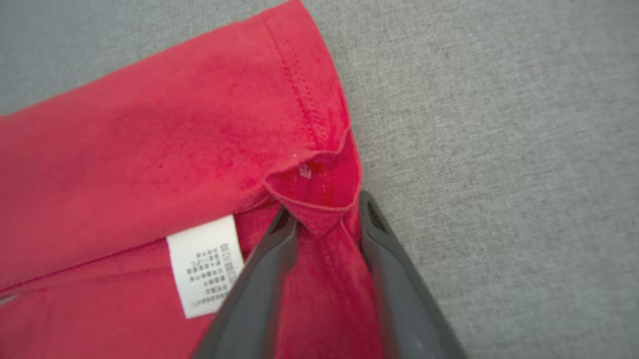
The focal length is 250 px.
[INFO] the spot at (85, 116) camera depth: 11.8 cm.
[INFO] the spot at (378, 264) depth value: 7.4 cm.
[INFO] farther item, the spot at (398, 257) vs the spot at (346, 96): The spot at (346, 96).
[INFO] the spot at (414, 227) depth estimate: 9.1 cm.
[INFO] the spot at (446, 179) depth from viewpoint: 9.3 cm.
